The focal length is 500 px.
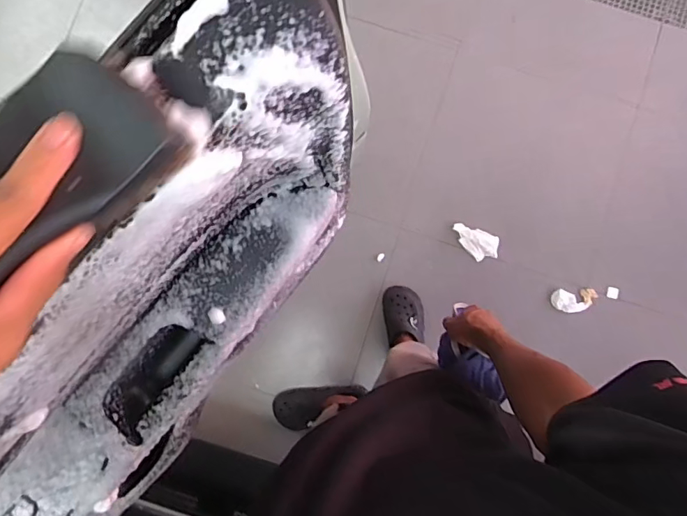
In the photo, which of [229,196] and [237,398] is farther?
[237,398]

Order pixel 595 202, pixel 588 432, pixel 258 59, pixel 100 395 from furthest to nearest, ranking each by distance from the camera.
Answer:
1. pixel 595 202
2. pixel 100 395
3. pixel 588 432
4. pixel 258 59

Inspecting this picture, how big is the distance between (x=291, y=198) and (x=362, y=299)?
1079mm

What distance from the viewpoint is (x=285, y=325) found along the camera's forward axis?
157.3 centimetres

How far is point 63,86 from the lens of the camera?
0.231 meters

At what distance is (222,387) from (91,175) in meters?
1.424

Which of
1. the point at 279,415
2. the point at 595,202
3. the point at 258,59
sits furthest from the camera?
the point at 595,202

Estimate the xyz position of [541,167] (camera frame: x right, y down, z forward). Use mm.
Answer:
(705, -324, 1749)

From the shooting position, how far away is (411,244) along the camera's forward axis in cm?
157.5

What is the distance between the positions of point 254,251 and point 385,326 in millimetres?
1081

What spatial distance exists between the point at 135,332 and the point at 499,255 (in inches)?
48.52

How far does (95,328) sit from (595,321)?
1521mm

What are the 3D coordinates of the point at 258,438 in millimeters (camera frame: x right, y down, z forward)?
(-257, 545, 1562)

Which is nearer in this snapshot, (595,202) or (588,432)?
(588,432)

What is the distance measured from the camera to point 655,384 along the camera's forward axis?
0.373m

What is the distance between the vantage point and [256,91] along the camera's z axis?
291 millimetres

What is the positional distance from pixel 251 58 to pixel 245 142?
0.059 meters

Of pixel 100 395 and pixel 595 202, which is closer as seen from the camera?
pixel 100 395

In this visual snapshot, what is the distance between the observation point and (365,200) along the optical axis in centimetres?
155.6

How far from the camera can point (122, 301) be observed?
1.218 ft

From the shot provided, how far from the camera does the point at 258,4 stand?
0.271 meters

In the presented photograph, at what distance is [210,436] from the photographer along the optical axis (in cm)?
153.9

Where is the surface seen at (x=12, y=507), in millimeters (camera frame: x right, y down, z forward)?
(-339, 254, 538)
